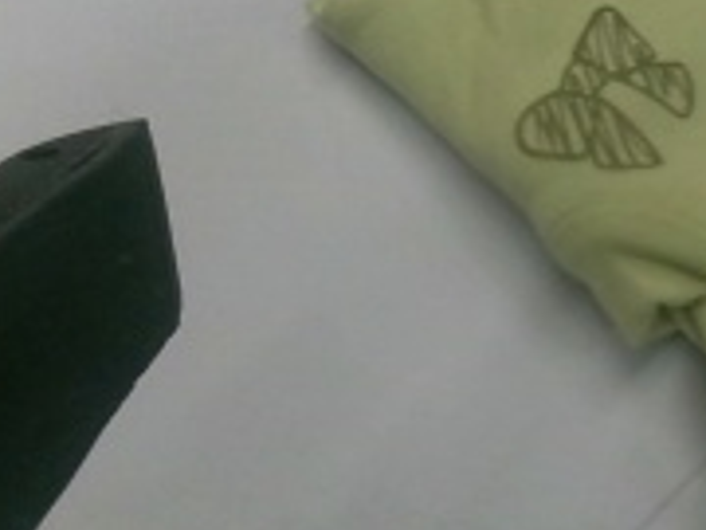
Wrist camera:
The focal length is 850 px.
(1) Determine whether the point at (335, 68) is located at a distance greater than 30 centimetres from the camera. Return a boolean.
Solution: false
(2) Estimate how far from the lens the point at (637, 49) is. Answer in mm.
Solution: Measured from the camera, the point at (637, 49) is 180 millimetres away.
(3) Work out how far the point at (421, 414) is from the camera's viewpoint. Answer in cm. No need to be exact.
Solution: From the lens, the point at (421, 414) is about 18 centimetres away.
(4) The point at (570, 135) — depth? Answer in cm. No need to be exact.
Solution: In camera coordinates, the point at (570, 135) has a depth of 17 centimetres.
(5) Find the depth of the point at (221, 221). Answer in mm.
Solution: The distance from the camera to the point at (221, 221) is 198 millimetres.
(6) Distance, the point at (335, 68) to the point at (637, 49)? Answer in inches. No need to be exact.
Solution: The vector from the point at (335, 68) to the point at (637, 49) has a length of 3 inches.
